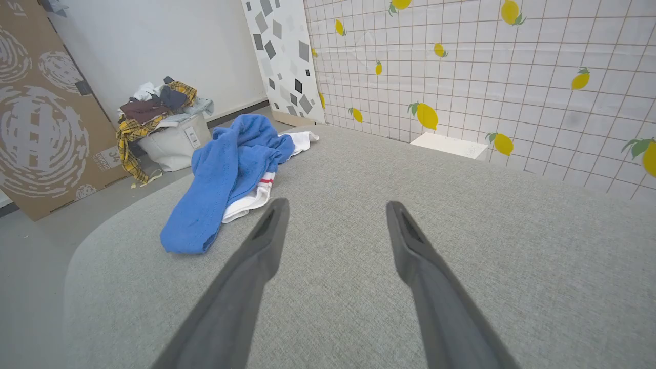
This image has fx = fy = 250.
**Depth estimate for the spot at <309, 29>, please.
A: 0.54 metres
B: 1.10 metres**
B

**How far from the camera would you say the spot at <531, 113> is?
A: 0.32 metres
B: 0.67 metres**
B

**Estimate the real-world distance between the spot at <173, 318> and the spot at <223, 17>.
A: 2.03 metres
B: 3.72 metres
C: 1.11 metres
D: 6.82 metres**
A

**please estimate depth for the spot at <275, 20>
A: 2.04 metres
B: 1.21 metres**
B

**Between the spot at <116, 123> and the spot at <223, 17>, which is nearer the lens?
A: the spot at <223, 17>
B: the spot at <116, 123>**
B

